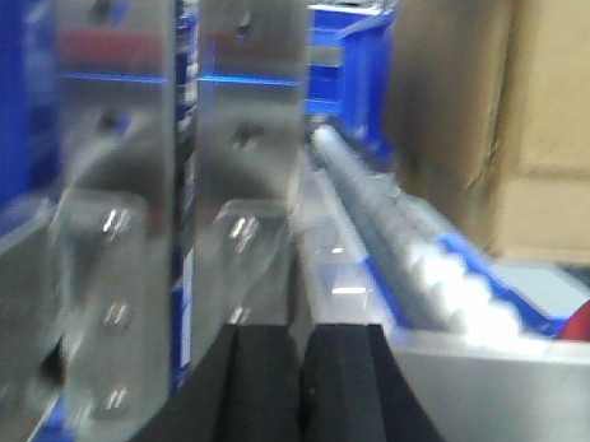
- Between the point at 432,377 and the box @ 585,87, how far is it?
- Somewhere around 20.5 cm.
- The point at 55,274: more than 60 cm from the lens or not?
- no
- the camera and the box @ 585,87 less than 40 cm apart?
- yes
- 5 cm: is the point at 330,440 farther than that from the camera?
- yes
